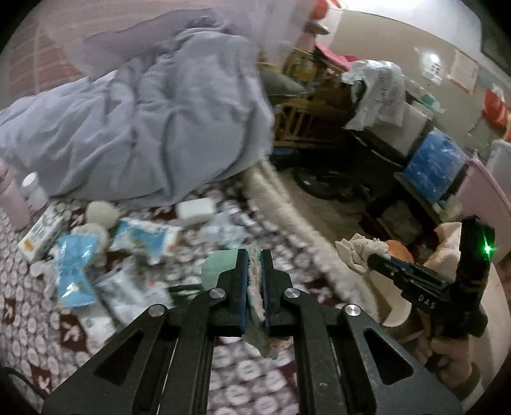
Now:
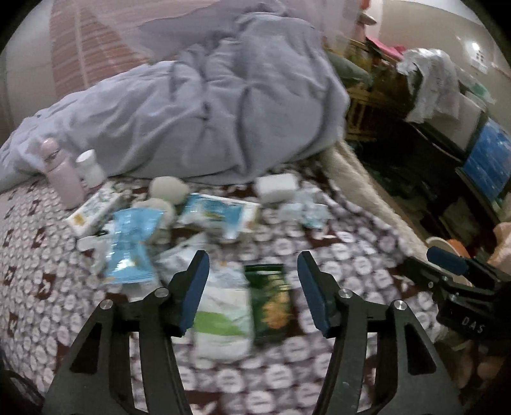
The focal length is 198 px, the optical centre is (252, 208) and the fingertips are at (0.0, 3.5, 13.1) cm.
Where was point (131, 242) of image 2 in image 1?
[73, 268]
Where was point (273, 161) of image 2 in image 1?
[195, 184]
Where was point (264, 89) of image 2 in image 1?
[188, 115]
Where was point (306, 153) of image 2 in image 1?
[227, 174]
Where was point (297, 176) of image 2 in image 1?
[217, 197]
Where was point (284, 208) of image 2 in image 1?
[203, 230]
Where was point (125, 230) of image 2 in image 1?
[68, 257]
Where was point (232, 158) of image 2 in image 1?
[158, 182]
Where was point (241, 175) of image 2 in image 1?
[167, 197]
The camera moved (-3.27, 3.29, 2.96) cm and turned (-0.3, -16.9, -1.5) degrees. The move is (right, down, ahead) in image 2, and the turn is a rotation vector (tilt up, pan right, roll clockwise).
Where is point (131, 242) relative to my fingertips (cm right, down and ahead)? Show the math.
Same point in image 1: (73, 268)
Lens distortion: too large to triangulate
Depth by eye ~ 20.5 cm
Right of the camera ~ -14.8 cm
Down from the camera ~ 4.1 cm
From the fingertips = (right, down, depth) - fingertips = (-14.8, 4.1, 20.5) - (0.0, 3.5, 13.1) = (-14.8, 0.6, 7.4) cm
Is that point where the fingertips would close? no
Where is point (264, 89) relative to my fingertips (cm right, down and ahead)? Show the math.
Same point in image 1: (188, 115)
Lens distortion: too large to triangulate
Depth by eye ~ 26.8 cm
Right of the camera ~ 2.0 cm
Down from the camera ~ -18.6 cm
From the fingertips = (right, down, depth) - fingertips = (2.0, -18.6, 26.8) - (0.0, 3.5, 13.1) = (2.0, -22.1, 13.7) cm
Is that point where the fingertips would close? no
